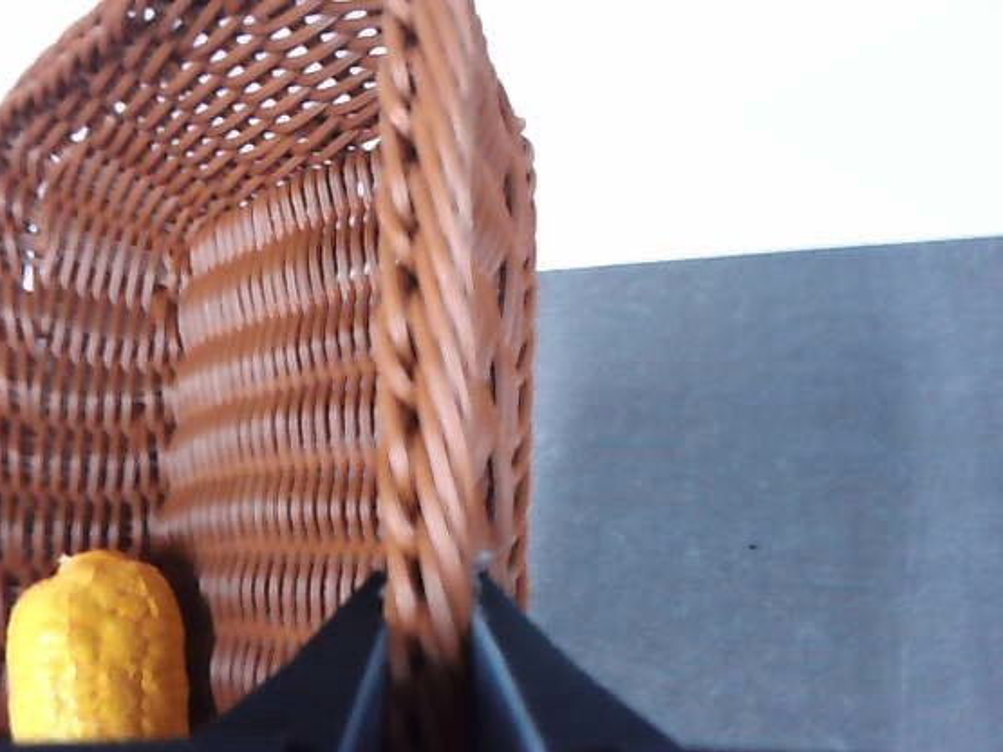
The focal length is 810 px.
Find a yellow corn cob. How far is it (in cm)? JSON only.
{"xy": [96, 648], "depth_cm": 19.6}
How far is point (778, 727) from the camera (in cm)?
47.5
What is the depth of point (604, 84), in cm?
61.5
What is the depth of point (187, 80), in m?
0.221
